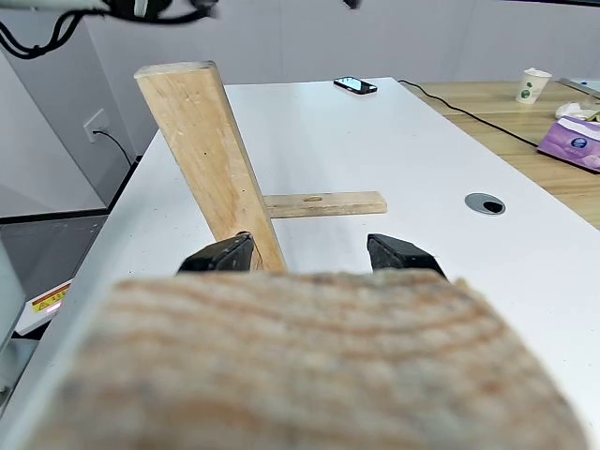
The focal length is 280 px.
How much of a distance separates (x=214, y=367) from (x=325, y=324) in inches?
0.97

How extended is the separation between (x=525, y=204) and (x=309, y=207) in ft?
1.15

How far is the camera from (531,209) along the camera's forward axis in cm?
45.1

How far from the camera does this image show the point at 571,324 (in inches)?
11.73

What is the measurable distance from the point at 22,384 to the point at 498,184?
687mm

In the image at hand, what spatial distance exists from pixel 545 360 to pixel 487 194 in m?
0.29

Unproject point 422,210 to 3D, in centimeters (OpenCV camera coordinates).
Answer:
(18.3, -4.0, 44.6)

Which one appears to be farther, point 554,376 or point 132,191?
point 132,191

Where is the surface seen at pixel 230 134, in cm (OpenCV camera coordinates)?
(-4.9, -6.6, 18.4)

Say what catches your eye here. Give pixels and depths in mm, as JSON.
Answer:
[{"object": "cup", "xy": [530, 84], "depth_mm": 877}, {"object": "phone", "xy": [356, 86], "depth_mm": 916}]

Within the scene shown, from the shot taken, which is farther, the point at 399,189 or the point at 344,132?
the point at 344,132

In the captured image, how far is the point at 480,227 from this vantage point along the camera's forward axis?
1.366 ft

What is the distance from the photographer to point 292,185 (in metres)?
0.50

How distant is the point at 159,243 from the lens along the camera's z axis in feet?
1.28

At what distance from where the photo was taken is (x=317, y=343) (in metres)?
0.06

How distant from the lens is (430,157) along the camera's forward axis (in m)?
0.58

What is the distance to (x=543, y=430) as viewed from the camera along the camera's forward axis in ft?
0.17

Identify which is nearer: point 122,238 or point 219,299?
point 219,299
